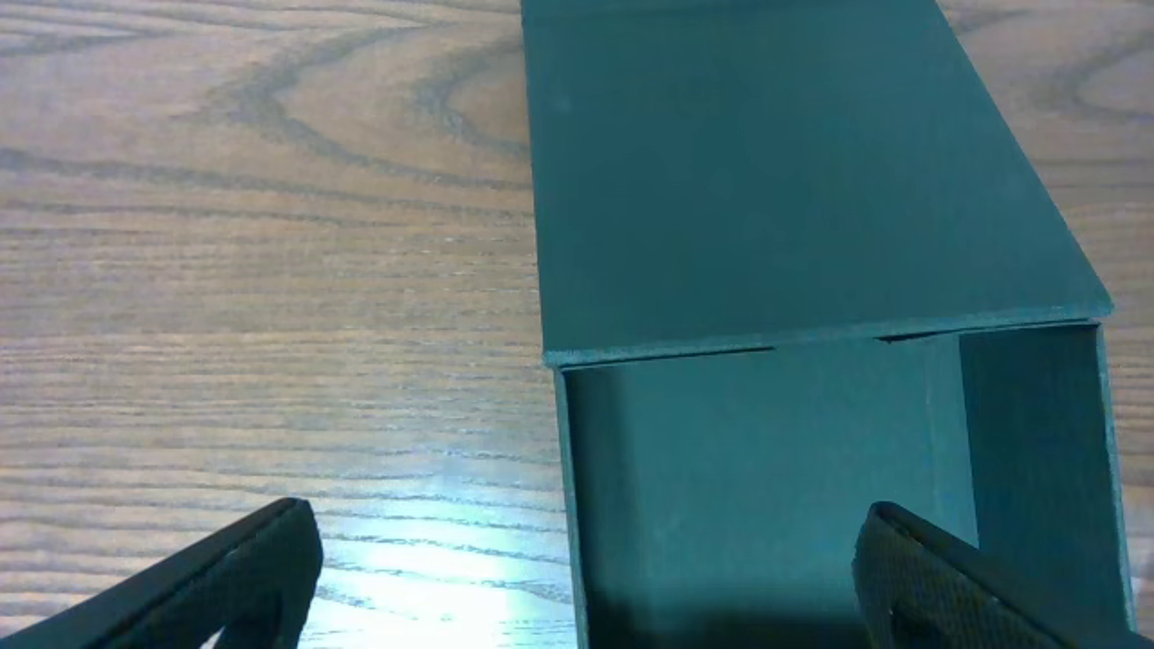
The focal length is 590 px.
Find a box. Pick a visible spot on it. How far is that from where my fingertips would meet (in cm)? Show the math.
Where the fingertips would meet: at (575, 532), depth: about 9.5 cm
Box: at (823, 294), depth: about 20.7 cm
Ahead = object depth - fingertip depth = 20.7 - 9.5 = 11.2 cm
Right of the fingertips: about 8.6 cm
Down from the fingertips: about -4.5 cm
Straight-line distance = sqrt(ahead^2 + right^2 + down^2) = sqrt(11.2^2 + 8.6^2 + (-4.5)^2) = 14.8 cm
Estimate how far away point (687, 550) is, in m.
0.277
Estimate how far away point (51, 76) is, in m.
0.282
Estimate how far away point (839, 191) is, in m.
0.227
